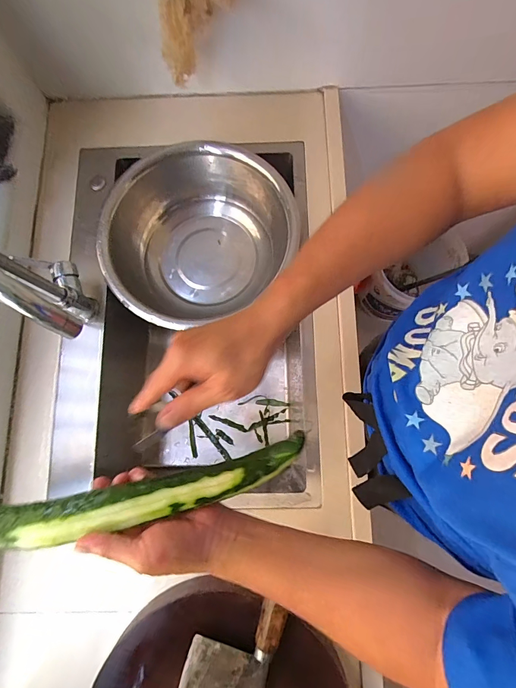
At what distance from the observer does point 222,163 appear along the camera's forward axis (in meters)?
0.677

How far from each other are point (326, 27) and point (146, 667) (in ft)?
3.565

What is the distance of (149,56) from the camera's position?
24.30 inches

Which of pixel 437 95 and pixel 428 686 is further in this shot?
pixel 437 95

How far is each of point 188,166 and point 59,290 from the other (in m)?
0.356

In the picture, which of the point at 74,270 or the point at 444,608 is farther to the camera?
the point at 74,270

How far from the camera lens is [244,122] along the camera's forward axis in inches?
29.27

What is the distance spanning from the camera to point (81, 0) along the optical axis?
1.787 feet

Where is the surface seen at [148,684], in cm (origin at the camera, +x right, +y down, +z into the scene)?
(-14.6, 45.3, 45.5)

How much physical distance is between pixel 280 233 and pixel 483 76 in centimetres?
48.8

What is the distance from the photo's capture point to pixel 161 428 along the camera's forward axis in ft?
0.977

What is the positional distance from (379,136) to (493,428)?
0.796 m

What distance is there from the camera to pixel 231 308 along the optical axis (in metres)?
0.730

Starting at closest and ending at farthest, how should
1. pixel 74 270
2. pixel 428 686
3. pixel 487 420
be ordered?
pixel 487 420 < pixel 428 686 < pixel 74 270

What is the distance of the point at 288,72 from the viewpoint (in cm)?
65.5

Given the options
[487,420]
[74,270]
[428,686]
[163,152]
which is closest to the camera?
[487,420]

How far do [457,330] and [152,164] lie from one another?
62.4 centimetres

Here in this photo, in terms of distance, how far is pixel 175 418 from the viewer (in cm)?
29.9

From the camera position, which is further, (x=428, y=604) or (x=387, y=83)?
(x=387, y=83)

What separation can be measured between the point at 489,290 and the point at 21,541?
1.567 ft

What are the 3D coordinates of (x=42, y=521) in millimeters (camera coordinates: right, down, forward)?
(-206, 170, 327)

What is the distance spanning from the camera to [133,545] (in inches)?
12.33

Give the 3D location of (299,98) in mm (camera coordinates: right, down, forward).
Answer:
(86, -507, 706)
